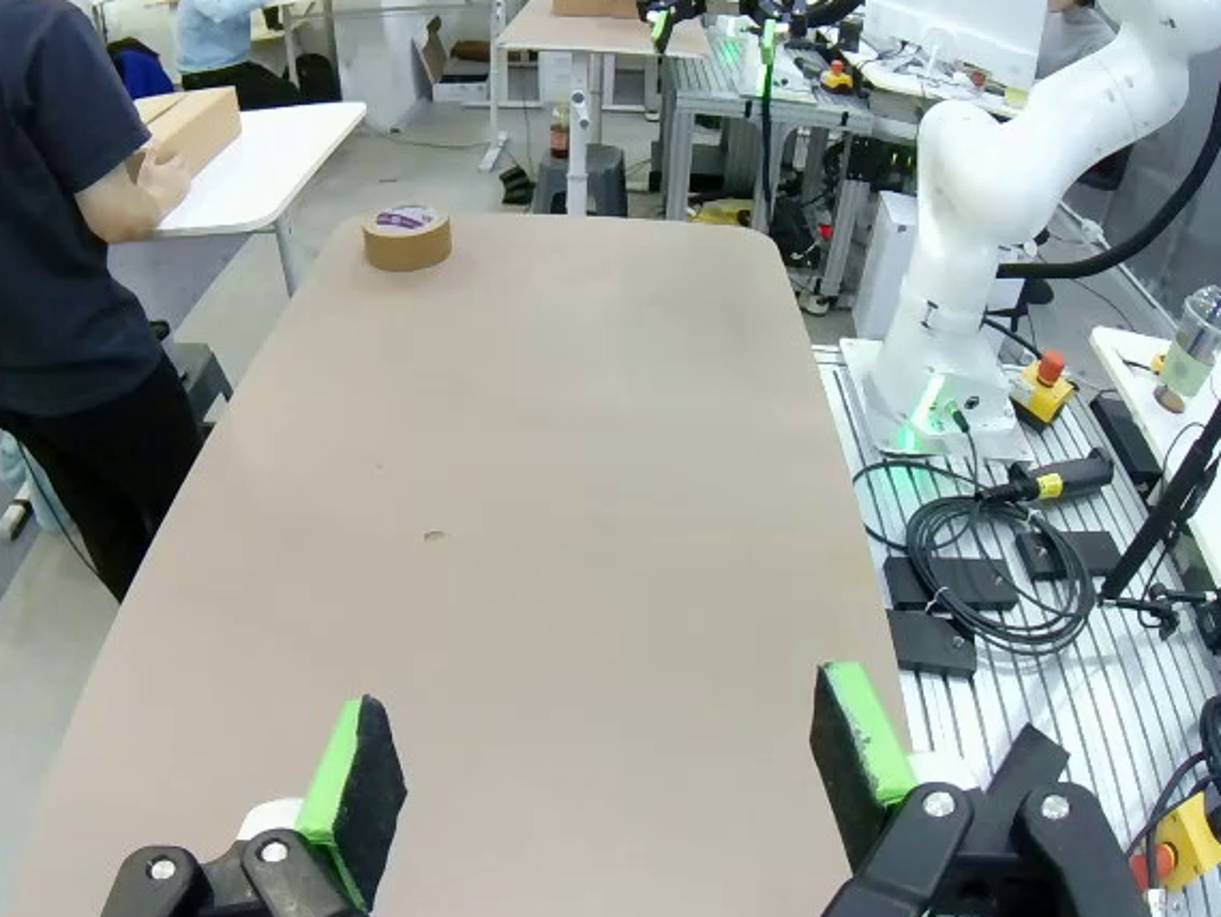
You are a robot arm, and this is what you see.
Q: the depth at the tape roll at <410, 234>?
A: Around 88.3cm.
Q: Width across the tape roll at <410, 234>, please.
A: Around 10.7cm.
